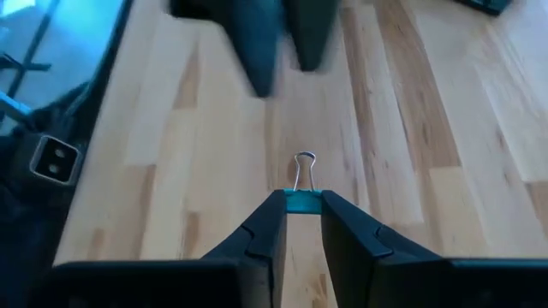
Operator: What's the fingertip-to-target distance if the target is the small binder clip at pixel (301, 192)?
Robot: approximately 4 millimeters
